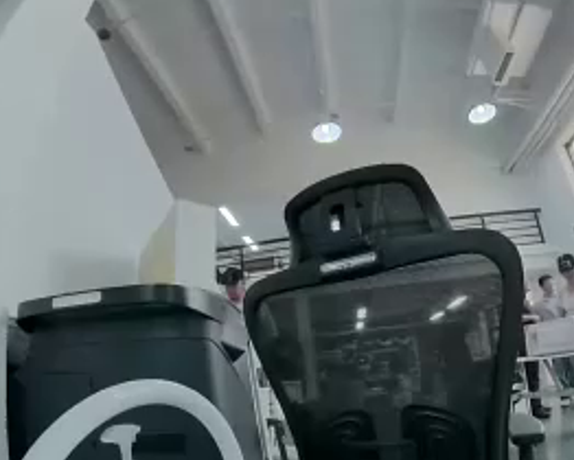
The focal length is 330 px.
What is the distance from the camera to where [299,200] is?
64.7 cm

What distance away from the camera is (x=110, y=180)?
2.376 m

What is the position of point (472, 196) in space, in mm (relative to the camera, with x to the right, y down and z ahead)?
(3678, -788, 6250)

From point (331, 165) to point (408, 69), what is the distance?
2.224 m

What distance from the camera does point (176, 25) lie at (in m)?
5.090

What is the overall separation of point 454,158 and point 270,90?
3813 mm

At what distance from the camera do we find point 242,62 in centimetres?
557.0

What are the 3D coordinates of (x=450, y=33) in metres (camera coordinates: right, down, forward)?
(2.558, -3.251, 4.873)

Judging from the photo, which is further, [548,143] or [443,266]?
[548,143]

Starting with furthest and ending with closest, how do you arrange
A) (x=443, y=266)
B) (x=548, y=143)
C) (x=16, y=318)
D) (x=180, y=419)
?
(x=548, y=143) > (x=16, y=318) > (x=180, y=419) > (x=443, y=266)

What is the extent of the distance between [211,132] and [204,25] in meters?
2.252

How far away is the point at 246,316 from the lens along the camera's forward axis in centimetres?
66.2

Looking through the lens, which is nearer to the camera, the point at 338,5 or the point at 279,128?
the point at 338,5

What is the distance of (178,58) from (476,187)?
19.856 feet

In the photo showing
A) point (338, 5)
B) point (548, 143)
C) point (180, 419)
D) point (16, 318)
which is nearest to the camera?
point (180, 419)

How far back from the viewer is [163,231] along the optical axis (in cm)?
215.9

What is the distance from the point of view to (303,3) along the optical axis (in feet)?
15.944

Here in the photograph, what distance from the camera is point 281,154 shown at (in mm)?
6708

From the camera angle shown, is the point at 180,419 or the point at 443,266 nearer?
the point at 443,266

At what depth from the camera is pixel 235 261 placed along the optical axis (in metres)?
6.688

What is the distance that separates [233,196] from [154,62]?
2.830m

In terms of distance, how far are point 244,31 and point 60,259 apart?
495.7 centimetres

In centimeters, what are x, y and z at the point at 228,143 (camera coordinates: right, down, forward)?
(-118.7, -180.8, 691.6)
